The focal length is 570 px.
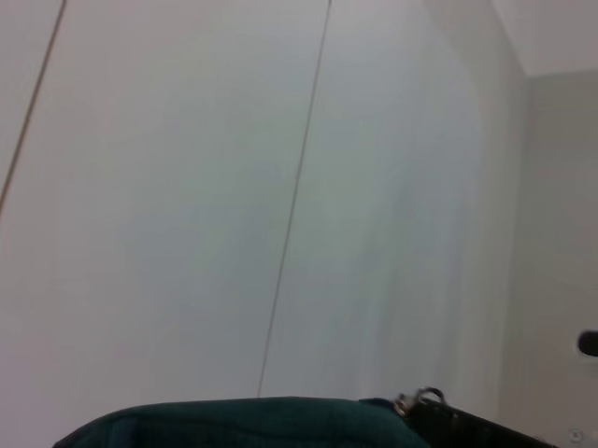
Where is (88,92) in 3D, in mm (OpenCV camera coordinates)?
(-180, -118, 507)

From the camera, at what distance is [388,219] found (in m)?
0.988

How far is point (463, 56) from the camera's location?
129.3 centimetres

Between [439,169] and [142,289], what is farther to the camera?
[439,169]

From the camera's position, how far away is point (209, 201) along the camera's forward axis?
629 millimetres

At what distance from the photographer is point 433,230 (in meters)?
1.152

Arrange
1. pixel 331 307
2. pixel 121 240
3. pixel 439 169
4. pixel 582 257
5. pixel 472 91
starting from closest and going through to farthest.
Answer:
pixel 121 240, pixel 331 307, pixel 439 169, pixel 472 91, pixel 582 257

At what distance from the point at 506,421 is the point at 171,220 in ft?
4.049

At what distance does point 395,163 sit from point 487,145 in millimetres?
525

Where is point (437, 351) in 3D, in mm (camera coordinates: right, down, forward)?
(296, 255, 1167)

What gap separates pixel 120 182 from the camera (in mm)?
534

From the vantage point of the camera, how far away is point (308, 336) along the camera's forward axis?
0.788m

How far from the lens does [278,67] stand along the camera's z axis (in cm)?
73.6

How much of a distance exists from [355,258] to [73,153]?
507mm

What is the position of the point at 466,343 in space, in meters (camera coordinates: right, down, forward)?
(0.398, 0.269, 1.310)

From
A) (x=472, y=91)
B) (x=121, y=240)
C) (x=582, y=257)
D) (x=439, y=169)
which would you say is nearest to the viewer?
(x=121, y=240)

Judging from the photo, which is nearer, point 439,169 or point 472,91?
point 439,169

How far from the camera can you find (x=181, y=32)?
0.598 metres

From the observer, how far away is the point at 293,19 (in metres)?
0.763

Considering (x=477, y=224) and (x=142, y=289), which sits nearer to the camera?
(x=142, y=289)

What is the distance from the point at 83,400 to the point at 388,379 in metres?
0.606

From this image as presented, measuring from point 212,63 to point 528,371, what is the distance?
1245 millimetres

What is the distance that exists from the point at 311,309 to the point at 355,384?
0.596 feet
